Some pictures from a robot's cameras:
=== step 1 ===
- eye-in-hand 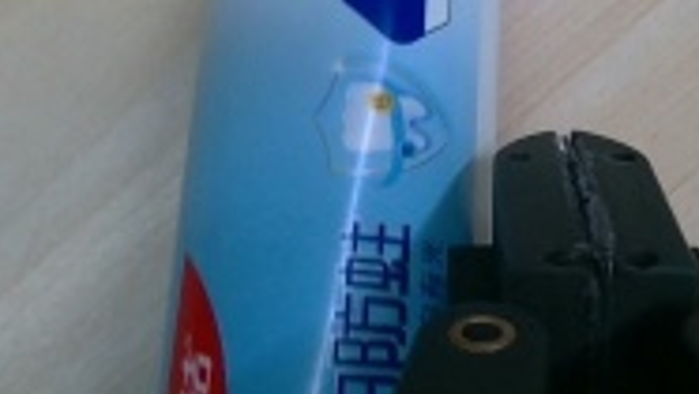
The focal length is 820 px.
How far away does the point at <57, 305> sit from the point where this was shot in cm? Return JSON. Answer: {"answer_cm": 12.5}
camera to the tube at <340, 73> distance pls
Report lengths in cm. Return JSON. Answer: {"answer_cm": 10.8}
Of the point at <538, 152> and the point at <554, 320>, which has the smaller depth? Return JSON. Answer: {"answer": "point at <554, 320>"}
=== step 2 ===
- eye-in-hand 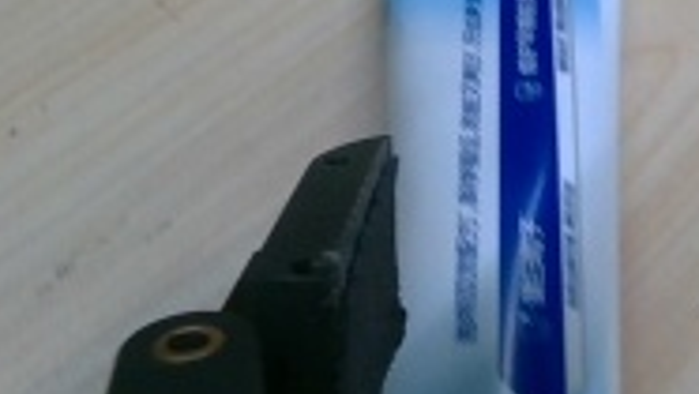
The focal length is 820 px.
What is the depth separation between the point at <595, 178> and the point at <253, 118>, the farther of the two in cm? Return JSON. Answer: {"answer_cm": 3.4}
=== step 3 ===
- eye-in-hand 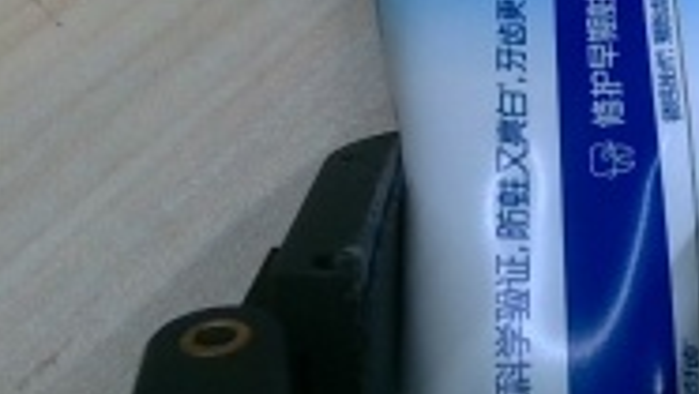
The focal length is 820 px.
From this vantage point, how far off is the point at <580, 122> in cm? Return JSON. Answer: {"answer_cm": 8.2}
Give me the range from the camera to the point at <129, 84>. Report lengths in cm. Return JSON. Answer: {"answer_cm": 12.4}
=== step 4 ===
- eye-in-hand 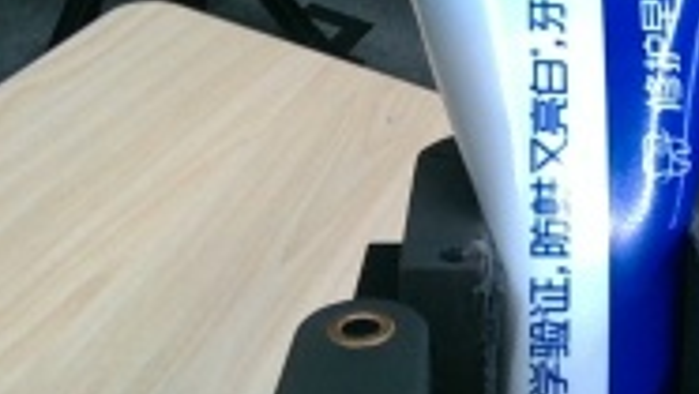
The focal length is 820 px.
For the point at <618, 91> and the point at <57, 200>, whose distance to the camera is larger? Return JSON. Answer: {"answer": "point at <57, 200>"}
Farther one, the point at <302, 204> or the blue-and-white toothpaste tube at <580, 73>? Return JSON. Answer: {"answer": "point at <302, 204>"}
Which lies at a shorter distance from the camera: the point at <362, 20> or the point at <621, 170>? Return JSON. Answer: {"answer": "point at <621, 170>"}
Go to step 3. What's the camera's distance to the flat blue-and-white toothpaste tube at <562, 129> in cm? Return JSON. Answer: {"answer_cm": 8.2}
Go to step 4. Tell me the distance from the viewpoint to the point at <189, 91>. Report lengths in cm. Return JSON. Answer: {"answer_cm": 41.4}
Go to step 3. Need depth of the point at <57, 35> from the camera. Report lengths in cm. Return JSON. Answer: {"answer_cm": 12.8}
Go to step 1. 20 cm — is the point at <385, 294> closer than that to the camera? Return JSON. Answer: {"answer": true}
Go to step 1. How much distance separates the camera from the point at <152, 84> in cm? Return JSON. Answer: {"answer_cm": 13.4}
